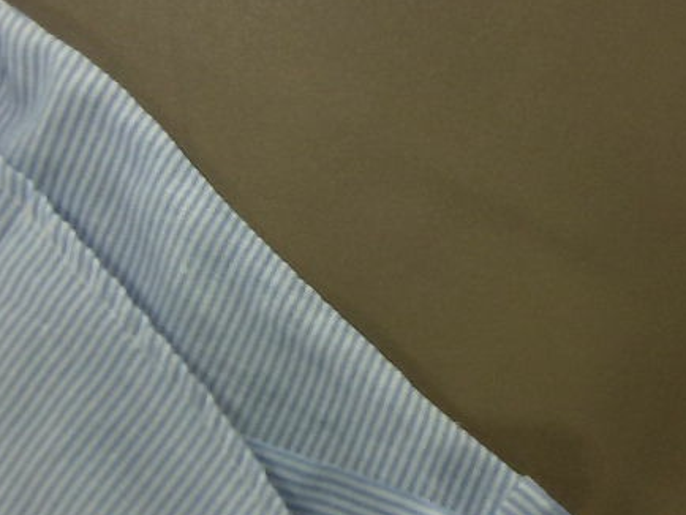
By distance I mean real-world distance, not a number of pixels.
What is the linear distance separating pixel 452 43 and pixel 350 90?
0.03m

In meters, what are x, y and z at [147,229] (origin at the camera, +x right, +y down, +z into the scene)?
(-0.044, -0.006, 0.167)

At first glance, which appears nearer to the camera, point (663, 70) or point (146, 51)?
point (663, 70)

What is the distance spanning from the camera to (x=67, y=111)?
170 mm

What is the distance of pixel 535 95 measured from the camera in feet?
0.52

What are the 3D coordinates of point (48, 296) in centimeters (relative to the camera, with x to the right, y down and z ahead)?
(-6.3, 0.8, 16.2)

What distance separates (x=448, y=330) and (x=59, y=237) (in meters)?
0.09

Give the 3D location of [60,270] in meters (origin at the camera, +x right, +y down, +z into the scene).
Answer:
(-0.061, 0.003, 0.163)

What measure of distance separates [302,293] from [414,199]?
0.03 metres

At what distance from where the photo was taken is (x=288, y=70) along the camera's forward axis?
16.8cm

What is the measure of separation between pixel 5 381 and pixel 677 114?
0.511 ft

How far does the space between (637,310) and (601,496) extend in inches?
1.58

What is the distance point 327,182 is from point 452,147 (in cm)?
2.9

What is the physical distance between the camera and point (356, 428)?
157 millimetres

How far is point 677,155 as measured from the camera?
0.497ft

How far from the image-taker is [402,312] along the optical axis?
0.16 metres

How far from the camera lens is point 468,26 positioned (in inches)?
6.34

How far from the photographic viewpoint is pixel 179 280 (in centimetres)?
16.4

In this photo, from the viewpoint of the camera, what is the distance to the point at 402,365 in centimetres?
16.0
